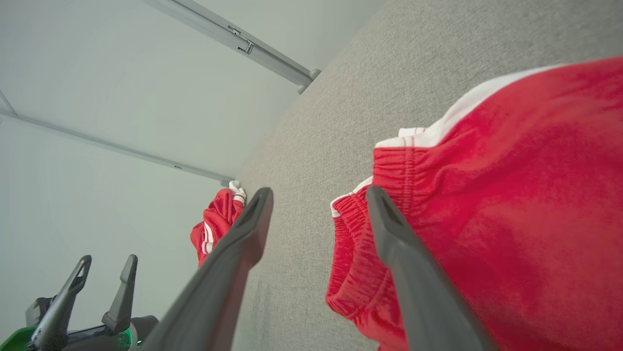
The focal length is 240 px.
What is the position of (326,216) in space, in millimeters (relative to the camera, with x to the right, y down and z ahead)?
(15, 41, 229)

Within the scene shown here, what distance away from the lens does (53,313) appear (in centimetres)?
19.7

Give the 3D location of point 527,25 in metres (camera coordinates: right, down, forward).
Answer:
(0.115, -0.079, 0.122)

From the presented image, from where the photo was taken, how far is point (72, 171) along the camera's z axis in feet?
2.91

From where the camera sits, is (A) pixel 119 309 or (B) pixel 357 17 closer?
(A) pixel 119 309

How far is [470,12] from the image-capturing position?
0.509 feet

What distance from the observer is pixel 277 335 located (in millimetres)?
272

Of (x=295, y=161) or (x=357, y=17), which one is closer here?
(x=295, y=161)

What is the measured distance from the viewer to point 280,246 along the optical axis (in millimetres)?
298

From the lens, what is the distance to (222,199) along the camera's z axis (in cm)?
46.6

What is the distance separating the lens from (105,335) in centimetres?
23.0

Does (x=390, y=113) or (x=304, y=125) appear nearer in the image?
(x=390, y=113)

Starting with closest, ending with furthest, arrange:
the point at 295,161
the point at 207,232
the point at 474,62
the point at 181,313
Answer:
the point at 181,313 < the point at 474,62 < the point at 295,161 < the point at 207,232

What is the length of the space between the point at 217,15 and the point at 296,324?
25.39 inches

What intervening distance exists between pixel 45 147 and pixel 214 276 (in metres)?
1.24

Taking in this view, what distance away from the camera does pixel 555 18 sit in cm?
11.1

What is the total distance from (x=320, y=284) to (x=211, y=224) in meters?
0.30

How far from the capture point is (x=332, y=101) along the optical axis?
287 mm

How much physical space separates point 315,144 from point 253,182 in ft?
0.72

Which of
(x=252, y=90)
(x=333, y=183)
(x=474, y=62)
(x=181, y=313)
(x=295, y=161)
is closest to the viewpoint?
(x=181, y=313)

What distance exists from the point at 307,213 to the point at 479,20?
0.689 ft

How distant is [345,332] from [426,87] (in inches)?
7.55

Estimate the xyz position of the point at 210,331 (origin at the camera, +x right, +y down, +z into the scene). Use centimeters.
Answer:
(-2.3, 3.7, 5.5)
